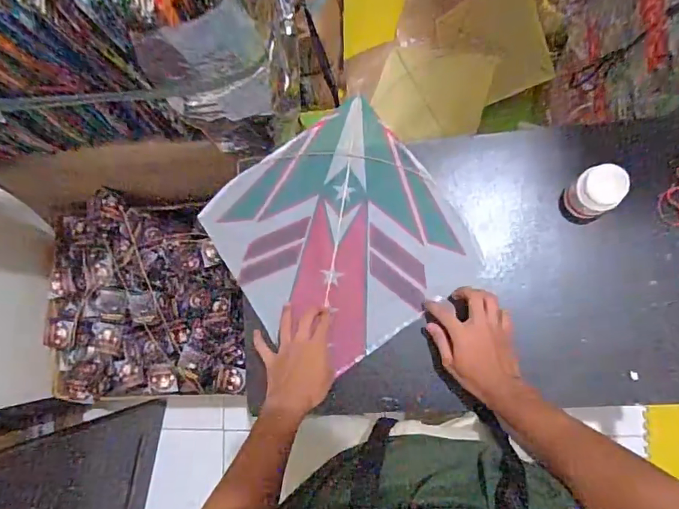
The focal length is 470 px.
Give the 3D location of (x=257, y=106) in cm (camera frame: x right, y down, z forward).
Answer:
(-12.0, -21.6, 70.9)

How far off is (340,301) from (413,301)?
0.355 ft

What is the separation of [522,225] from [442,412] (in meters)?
0.29

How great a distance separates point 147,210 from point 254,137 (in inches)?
15.66

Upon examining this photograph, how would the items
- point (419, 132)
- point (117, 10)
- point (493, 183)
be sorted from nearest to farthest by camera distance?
1. point (117, 10)
2. point (493, 183)
3. point (419, 132)

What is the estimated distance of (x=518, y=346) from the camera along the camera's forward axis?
2.184ft

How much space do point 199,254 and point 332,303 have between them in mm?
448

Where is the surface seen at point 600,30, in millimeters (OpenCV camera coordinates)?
(547, -467, 1009)

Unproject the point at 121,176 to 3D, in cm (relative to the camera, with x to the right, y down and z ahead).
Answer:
(-46.8, -16.6, 103.3)

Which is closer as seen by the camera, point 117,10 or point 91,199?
point 117,10

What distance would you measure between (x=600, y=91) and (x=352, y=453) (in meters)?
0.93

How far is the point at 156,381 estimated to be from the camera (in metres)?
1.02

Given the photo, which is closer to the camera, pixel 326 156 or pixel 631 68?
pixel 326 156

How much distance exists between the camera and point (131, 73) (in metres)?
0.58

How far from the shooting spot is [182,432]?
1471 mm

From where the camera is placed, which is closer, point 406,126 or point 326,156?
point 326,156

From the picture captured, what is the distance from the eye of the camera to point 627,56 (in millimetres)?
914

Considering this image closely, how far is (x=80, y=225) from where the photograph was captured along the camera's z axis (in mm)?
1057

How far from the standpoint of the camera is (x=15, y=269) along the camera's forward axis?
1110mm

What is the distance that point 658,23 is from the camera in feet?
2.67

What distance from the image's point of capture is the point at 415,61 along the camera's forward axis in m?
1.48

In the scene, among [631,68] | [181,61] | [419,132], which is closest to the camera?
[181,61]

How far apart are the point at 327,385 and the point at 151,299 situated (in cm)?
59.8
